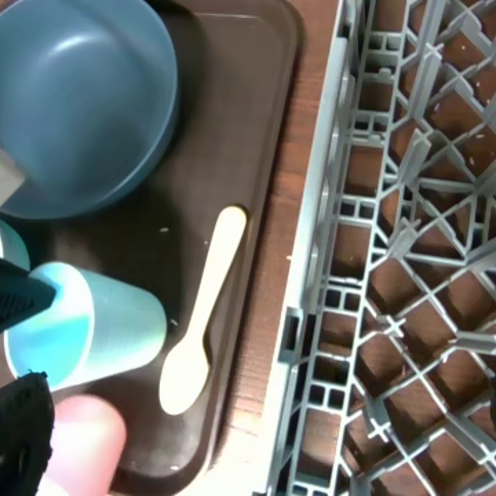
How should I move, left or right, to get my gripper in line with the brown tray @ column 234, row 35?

Hmm, left.

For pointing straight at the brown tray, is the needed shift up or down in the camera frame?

Up, as the camera sees it.

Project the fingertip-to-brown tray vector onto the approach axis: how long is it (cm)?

35.4 cm along the approach axis.

